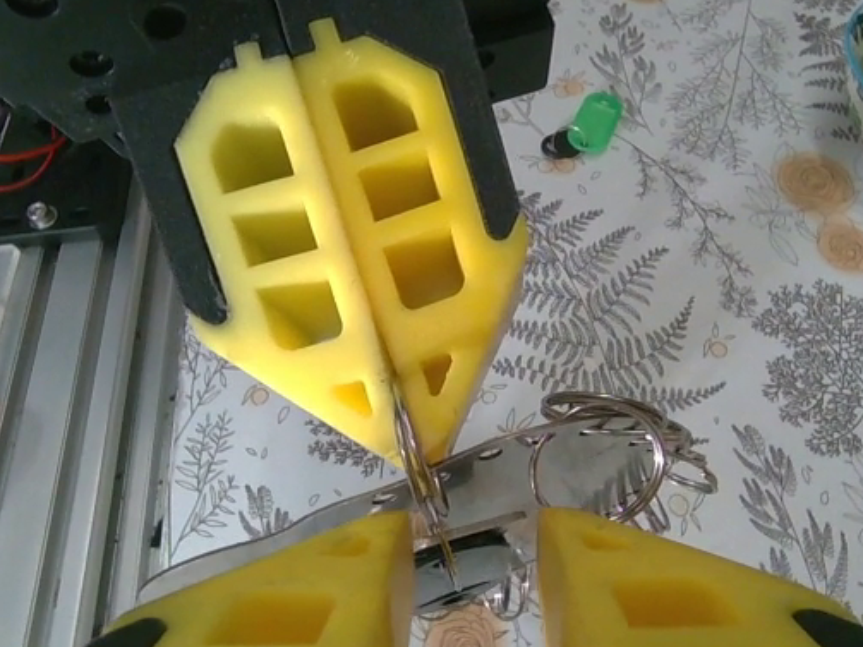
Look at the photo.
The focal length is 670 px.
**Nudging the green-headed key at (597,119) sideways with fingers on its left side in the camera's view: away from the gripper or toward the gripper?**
Away from the gripper

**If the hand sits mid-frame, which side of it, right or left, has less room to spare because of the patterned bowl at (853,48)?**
Right

